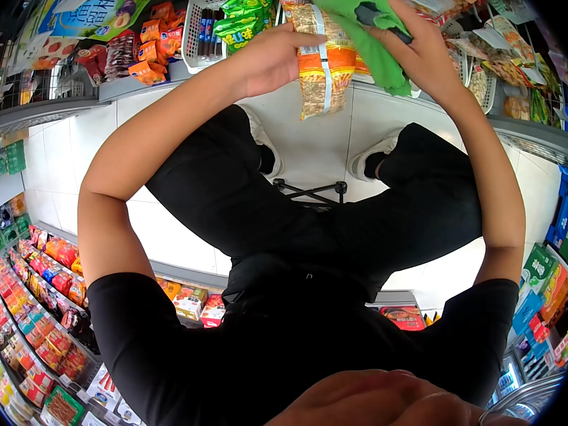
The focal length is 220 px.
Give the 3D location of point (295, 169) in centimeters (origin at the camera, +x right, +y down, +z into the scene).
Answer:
(4.2, -15.8, 79.0)

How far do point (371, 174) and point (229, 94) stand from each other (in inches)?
19.80

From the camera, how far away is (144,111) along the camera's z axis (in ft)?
0.642

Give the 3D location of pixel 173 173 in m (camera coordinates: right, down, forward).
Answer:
(-0.151, -0.054, 0.268)

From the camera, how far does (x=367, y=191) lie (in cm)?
72.2

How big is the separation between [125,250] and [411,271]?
1151 mm

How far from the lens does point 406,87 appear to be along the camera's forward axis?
0.198 meters

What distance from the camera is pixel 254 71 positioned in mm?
197

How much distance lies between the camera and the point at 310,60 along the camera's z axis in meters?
0.233

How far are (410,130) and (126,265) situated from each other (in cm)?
61.0

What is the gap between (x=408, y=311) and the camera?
30.86 inches

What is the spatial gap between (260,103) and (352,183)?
16.42 inches

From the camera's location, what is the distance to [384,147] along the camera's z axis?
0.600 metres

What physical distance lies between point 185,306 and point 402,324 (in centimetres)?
91.1

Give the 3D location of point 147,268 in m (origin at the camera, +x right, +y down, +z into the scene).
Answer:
(-0.161, 0.066, 0.215)

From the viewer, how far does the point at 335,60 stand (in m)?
0.231

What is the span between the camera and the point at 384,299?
886 mm
